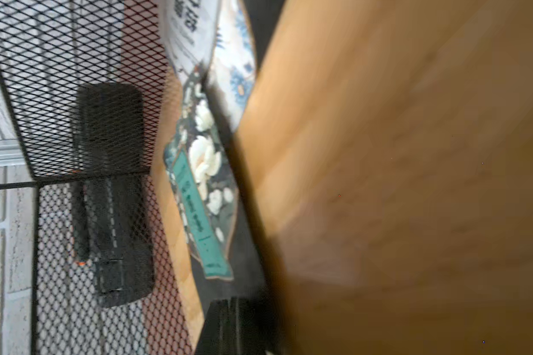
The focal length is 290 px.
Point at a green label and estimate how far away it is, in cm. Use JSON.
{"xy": [214, 262], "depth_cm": 10.8}
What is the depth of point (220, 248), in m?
0.102
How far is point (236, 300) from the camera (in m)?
0.095
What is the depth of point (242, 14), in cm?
7.6
